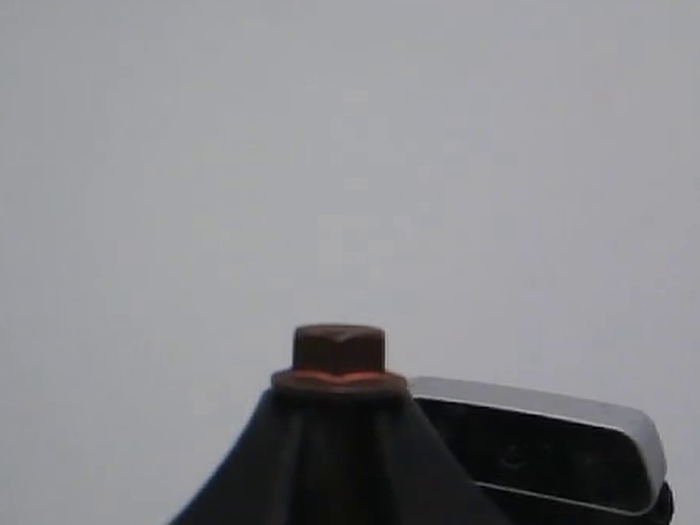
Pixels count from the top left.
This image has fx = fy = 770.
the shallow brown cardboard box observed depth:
Not found
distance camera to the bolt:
11 cm
